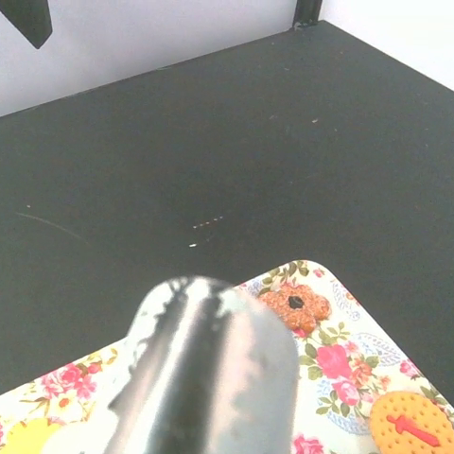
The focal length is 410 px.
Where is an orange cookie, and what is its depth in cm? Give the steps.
Location: (410, 426)
Endpoints: (370, 422), (449, 422)
Size in pixels = 449 - 370 = 79 px
Actual size ≈ 4.7 cm
Depth = focal length · actual size / size in pixels = 410 · 4.7 / 79 = 24.4 cm
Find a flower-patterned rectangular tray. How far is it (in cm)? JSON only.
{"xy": [355, 366], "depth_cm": 28.0}
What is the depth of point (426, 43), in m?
0.535
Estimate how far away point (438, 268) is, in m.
0.334
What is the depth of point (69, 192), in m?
0.403
